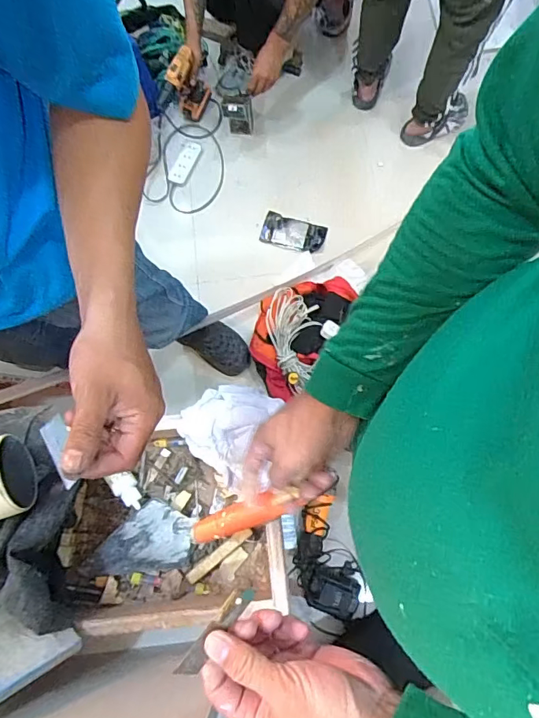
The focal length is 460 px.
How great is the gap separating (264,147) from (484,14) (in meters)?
0.714

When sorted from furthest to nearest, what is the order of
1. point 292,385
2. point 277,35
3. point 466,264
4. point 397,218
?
point 397,218
point 277,35
point 292,385
point 466,264

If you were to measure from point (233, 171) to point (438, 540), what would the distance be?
1468 millimetres

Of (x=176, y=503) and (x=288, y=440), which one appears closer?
(x=288, y=440)

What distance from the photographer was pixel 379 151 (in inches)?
58.60

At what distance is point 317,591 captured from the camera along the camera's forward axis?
1106mm

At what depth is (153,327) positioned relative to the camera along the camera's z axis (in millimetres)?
832

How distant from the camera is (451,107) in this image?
52.62 inches

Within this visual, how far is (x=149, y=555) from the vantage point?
60.7 cm

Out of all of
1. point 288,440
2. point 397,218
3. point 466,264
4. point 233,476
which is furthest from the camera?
point 397,218

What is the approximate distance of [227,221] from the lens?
1455mm

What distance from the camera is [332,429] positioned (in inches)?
16.52

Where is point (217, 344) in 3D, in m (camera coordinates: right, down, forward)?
(-0.145, -0.039, 1.278)

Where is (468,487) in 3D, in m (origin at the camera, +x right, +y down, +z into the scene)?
(0.095, 0.061, 0.219)

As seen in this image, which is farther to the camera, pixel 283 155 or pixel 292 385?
pixel 283 155

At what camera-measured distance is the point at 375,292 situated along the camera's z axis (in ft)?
1.245

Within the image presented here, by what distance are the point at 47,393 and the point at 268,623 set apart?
0.705m

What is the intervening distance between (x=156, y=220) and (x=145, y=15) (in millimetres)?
706

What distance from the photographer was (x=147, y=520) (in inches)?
23.91

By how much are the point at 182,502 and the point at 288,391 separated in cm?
60.7

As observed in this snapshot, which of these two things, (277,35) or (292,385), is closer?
(292,385)

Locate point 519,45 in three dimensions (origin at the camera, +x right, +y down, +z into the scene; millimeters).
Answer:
(138, -173, 254)

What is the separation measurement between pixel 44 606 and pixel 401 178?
4.770 ft
